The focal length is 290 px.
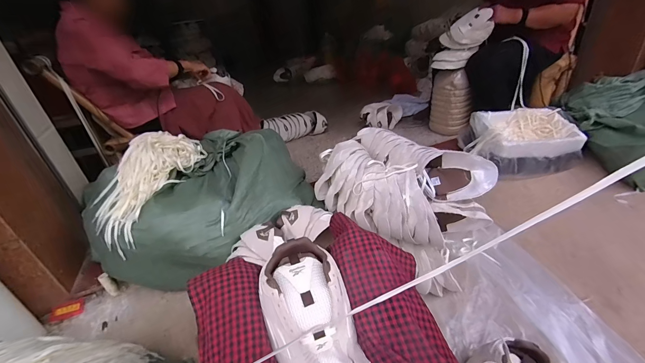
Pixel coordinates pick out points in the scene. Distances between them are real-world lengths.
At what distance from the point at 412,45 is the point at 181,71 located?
168.5 centimetres

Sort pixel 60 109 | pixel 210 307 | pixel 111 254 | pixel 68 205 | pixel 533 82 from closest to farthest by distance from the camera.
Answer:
pixel 210 307 < pixel 111 254 < pixel 68 205 < pixel 60 109 < pixel 533 82

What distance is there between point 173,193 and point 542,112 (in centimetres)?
147.2

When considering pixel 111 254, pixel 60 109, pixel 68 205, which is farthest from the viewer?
pixel 60 109

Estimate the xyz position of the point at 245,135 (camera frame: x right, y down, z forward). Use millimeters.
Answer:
(-264, -158, 1002)

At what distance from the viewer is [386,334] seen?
0.402 m

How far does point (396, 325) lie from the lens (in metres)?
0.400

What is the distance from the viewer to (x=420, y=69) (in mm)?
2196

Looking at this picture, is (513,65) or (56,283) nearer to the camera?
(56,283)

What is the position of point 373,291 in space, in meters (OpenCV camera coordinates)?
(0.075, 0.161, 0.430)

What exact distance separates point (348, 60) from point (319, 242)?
5.998 feet

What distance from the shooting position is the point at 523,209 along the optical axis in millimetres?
1131

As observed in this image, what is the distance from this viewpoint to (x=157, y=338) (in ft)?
2.720

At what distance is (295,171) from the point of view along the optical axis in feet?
3.418

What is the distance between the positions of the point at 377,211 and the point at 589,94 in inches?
46.63

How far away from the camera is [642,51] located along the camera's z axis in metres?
1.315

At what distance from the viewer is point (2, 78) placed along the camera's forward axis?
0.915 meters

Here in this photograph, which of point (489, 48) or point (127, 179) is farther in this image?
point (489, 48)

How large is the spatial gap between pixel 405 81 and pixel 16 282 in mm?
2099

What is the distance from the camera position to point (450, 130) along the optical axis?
4.745ft

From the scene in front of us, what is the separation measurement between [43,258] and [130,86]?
2.101ft

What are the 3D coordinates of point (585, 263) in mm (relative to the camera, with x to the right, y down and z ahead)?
(802, 251, 897)

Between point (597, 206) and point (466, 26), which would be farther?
point (466, 26)
